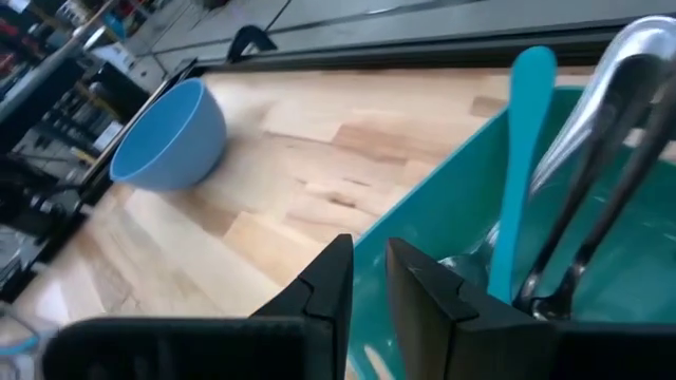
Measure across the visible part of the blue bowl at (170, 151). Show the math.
Actual size ≈ 12.4 cm
Edges: (133, 185), (216, 103)
Size in pixels = √((216 − 133)² + (185 − 103)²) = 117 px
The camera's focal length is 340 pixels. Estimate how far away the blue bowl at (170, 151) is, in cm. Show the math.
Depth = focal length × actual size ÷ size in pixels = 340 × 12.4 ÷ 117 = 36.0 cm
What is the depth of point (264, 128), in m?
0.407
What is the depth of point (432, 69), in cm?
30.6
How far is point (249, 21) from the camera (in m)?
3.446
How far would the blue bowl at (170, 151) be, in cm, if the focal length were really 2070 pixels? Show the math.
Depth = focal length × actual size ÷ size in pixels = 2070 × 12.4 ÷ 117 = 219.4 cm
